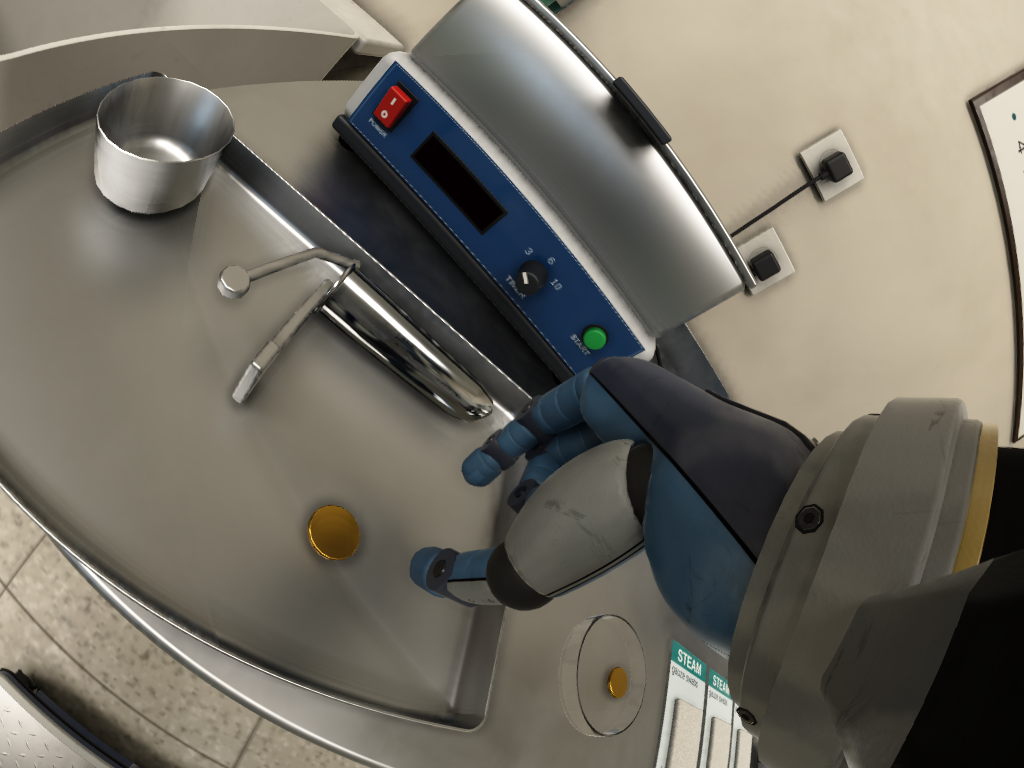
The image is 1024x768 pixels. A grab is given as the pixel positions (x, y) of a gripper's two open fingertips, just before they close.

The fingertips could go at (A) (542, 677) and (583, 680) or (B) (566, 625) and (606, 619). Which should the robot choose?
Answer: A

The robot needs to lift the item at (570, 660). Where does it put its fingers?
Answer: [[547, 678], [581, 684]]

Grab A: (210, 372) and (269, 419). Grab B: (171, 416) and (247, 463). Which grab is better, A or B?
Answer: A

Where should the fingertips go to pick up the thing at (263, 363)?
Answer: [[221, 369], [268, 407]]

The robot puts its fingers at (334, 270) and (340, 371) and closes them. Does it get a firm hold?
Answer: Yes

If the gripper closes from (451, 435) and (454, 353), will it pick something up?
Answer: No

